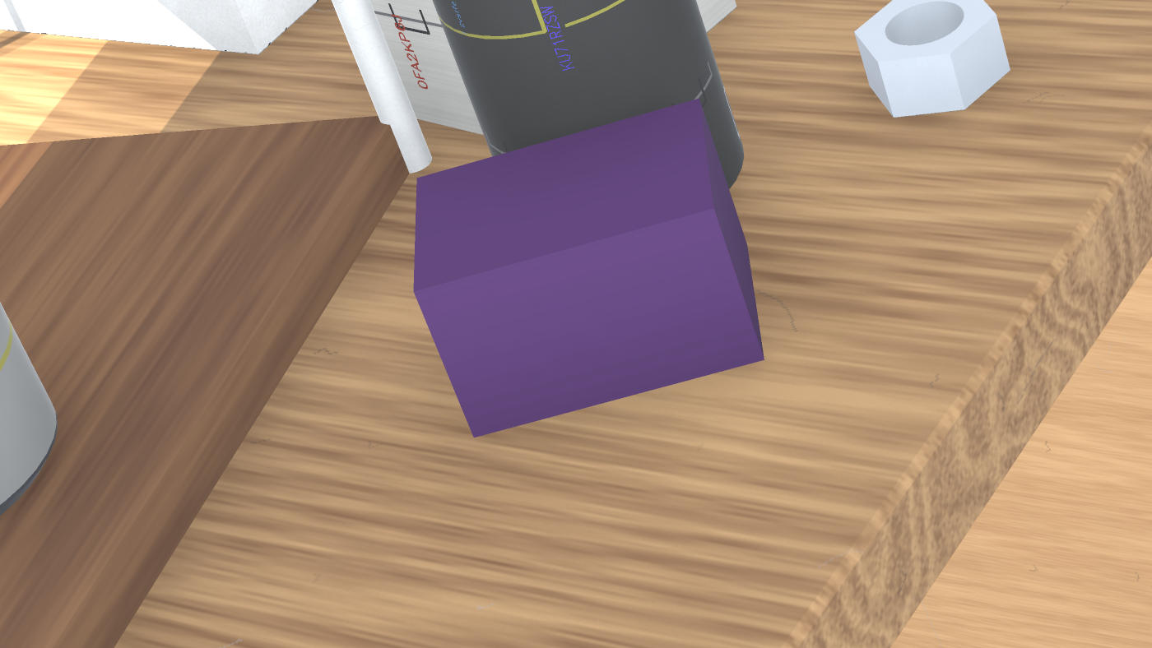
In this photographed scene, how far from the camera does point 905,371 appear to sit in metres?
0.64

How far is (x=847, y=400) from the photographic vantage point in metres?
0.63

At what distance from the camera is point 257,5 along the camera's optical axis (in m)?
0.85

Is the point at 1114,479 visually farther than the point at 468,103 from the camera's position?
Yes

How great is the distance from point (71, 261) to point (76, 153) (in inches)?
2.31

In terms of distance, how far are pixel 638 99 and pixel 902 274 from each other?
0.07 metres

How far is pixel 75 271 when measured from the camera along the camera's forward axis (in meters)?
0.75

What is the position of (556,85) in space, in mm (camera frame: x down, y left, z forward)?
(-56, 5, 674)

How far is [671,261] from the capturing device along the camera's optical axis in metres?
0.64

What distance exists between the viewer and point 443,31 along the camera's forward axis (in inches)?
29.86

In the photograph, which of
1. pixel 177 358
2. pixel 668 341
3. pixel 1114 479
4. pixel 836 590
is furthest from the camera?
pixel 1114 479

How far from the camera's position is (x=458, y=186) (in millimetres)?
673

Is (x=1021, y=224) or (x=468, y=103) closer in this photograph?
(x=1021, y=224)

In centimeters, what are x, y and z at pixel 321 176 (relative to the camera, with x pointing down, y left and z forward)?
(-3.9, 6.7, 75.3)

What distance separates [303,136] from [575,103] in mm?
122

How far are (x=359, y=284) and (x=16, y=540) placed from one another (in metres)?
0.12

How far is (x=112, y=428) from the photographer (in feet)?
2.25
